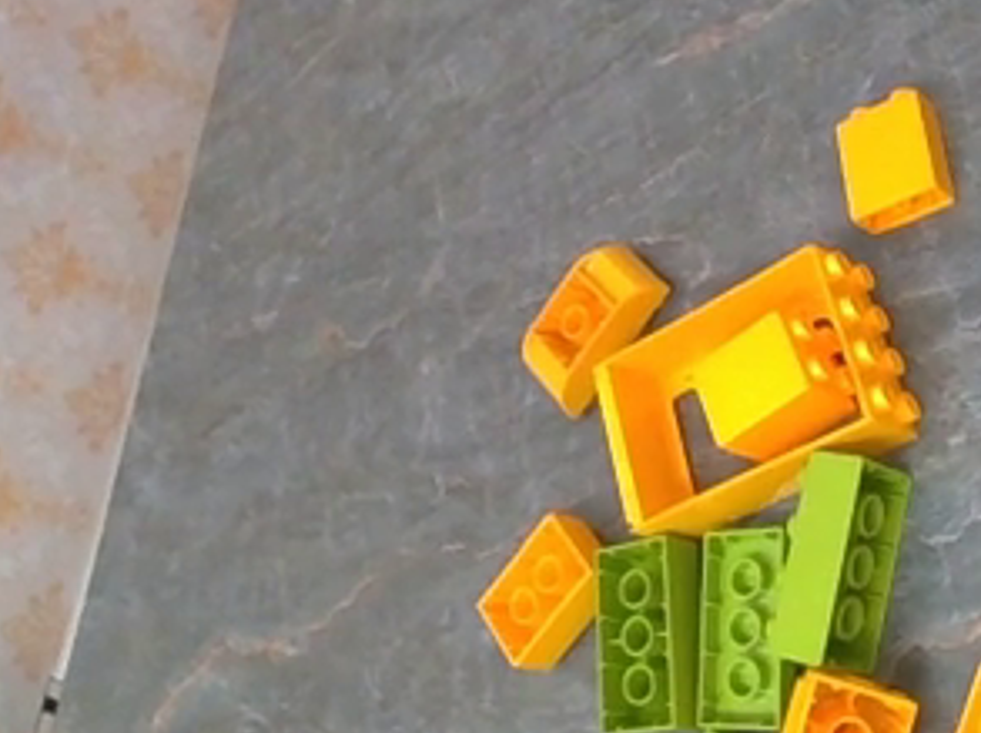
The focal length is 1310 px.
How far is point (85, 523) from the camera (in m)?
0.81
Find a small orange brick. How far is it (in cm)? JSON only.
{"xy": [544, 600], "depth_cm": 47.6}
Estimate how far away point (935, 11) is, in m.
0.46
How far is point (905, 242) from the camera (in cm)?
44.1
